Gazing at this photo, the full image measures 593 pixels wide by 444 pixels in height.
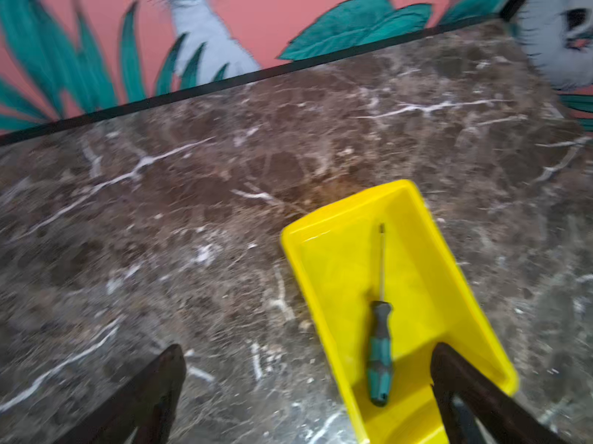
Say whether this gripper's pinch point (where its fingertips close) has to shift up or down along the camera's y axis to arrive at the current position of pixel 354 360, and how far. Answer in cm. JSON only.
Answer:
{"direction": "down", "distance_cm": 11.1}

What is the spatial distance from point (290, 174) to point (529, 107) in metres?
0.489

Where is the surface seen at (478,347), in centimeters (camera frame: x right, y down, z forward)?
(20.8, 13.5, 27.7)

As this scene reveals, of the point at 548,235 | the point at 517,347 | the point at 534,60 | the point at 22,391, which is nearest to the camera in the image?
the point at 22,391

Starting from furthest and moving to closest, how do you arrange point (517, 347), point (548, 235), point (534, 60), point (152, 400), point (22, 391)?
1. point (534, 60)
2. point (548, 235)
3. point (517, 347)
4. point (22, 391)
5. point (152, 400)

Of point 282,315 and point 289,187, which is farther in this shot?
point 289,187

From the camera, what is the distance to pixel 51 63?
0.321 m

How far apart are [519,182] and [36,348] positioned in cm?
71.4

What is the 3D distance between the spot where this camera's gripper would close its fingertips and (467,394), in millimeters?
52

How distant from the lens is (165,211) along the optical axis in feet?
1.140

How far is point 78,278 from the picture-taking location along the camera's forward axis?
1.047 ft

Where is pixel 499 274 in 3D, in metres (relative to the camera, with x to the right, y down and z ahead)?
(0.307, 0.074, 0.362)

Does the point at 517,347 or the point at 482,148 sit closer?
the point at 517,347

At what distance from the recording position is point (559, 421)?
1.025ft

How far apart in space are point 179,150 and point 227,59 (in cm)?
16.1

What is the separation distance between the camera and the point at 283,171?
0.378 meters

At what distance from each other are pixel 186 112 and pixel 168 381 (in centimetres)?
39.0

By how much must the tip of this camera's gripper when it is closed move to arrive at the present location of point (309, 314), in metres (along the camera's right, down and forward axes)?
(0.013, 0.063, 0.231)

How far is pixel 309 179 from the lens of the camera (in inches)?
14.87

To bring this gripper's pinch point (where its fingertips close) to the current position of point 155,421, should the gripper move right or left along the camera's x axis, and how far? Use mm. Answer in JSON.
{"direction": "left", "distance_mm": 49}

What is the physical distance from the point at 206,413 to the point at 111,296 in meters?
0.173

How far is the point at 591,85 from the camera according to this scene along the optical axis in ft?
1.484

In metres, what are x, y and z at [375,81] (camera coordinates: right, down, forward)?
(0.145, -0.241, 0.444)

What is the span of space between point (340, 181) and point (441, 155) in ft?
0.620

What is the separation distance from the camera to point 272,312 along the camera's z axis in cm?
32.4

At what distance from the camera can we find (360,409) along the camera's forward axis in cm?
28.7
